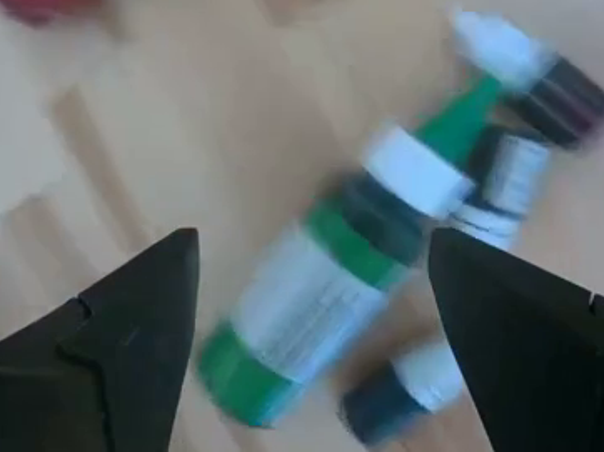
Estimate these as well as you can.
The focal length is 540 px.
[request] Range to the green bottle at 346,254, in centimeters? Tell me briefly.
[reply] Looking through the camera, the green bottle at 346,254 is about 14.4 cm away.
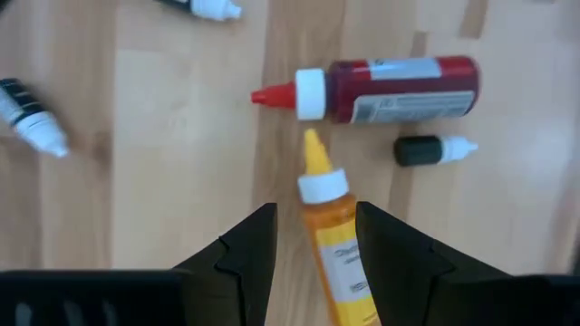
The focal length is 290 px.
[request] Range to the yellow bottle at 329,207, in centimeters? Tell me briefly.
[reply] Looking through the camera, the yellow bottle at 329,207 is about 15.9 cm away.
